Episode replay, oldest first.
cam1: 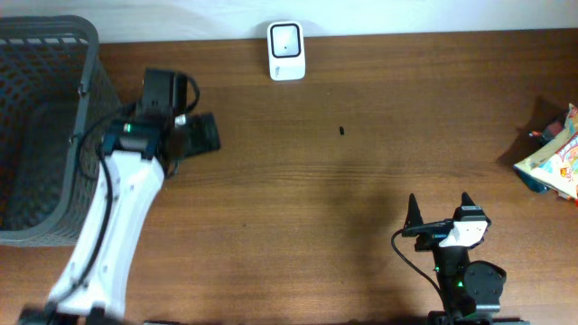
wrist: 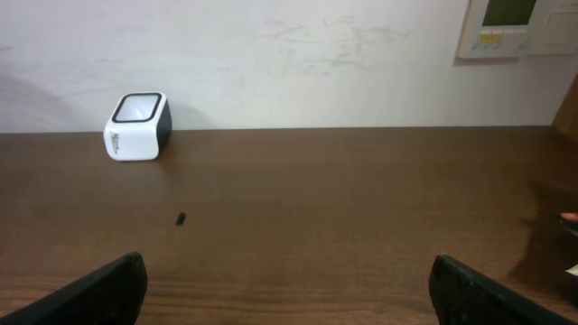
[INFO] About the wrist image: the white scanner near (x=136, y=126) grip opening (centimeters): 11.2
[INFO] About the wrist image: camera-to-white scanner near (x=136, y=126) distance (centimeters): 49.3
